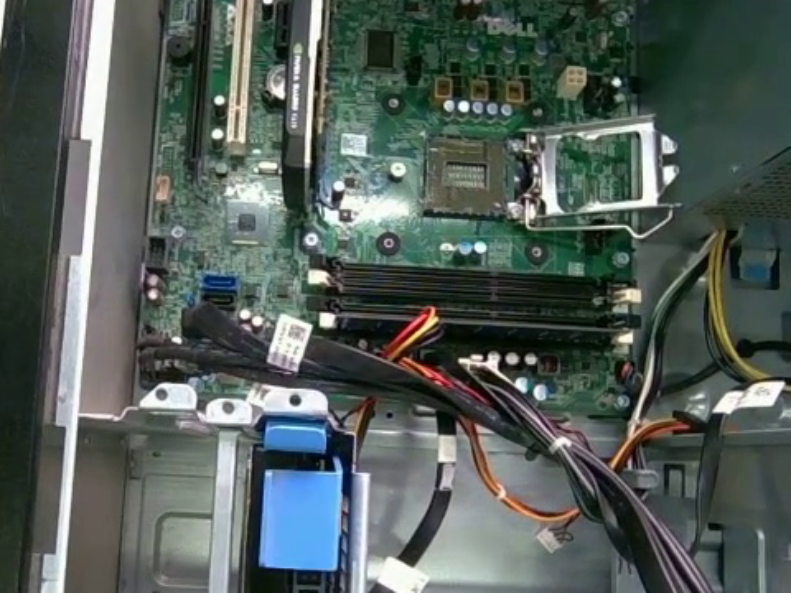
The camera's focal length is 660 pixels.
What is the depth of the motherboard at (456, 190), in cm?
32.2
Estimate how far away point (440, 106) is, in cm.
33.1
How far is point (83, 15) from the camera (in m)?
0.173
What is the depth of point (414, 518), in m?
0.327
